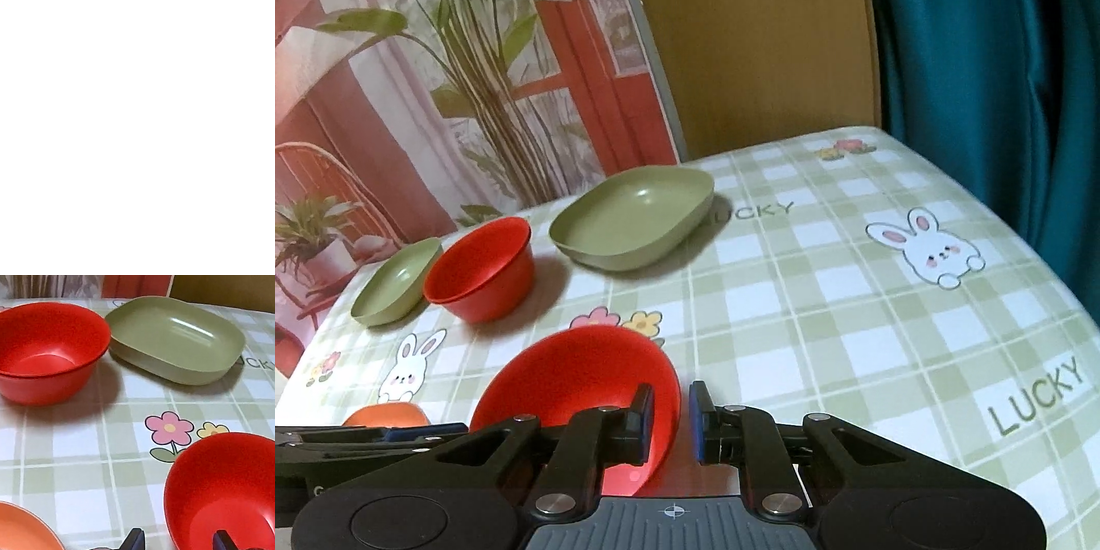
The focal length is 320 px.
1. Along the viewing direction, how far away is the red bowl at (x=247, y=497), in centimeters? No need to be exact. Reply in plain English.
Around 20 cm.
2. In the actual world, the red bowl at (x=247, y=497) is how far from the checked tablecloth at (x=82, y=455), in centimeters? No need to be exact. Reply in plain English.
approx 13 cm
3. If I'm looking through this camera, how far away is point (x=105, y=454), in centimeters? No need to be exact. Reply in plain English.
About 25 cm from the camera.
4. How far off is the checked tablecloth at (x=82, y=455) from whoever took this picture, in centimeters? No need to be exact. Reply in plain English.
24 cm.
